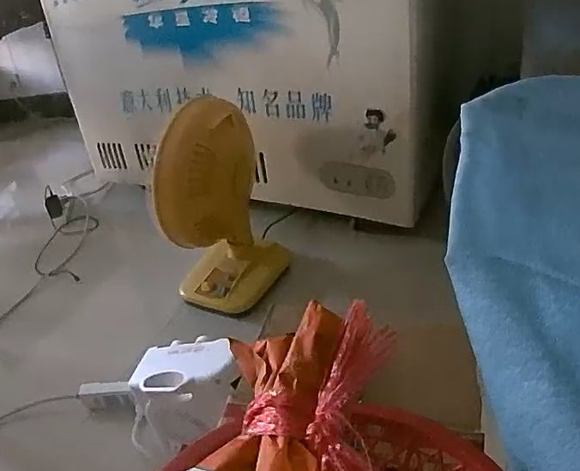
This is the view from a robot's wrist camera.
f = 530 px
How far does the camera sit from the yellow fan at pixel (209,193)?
Around 110.5 cm.
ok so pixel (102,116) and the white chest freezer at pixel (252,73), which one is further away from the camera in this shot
Pixel (102,116).
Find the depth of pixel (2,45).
Around 249.5 cm.
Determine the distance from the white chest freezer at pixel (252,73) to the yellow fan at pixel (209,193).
Around 33.4 cm.
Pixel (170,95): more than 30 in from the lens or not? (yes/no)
Yes.
